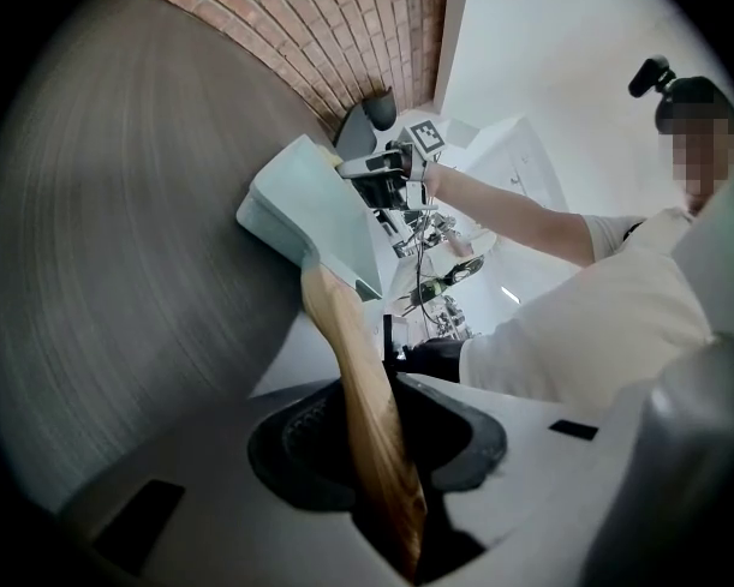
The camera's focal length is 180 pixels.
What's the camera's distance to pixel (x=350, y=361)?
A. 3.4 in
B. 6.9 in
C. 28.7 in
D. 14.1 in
A. 3.4 in
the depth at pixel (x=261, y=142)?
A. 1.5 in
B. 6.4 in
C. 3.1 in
B. 6.4 in
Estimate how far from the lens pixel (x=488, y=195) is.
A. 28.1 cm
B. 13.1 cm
A. 28.1 cm
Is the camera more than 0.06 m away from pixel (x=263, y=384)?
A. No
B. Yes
B. Yes
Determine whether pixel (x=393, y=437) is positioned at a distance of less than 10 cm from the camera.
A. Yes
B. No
A. Yes
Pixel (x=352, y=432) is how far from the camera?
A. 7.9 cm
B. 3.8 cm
A. 7.9 cm
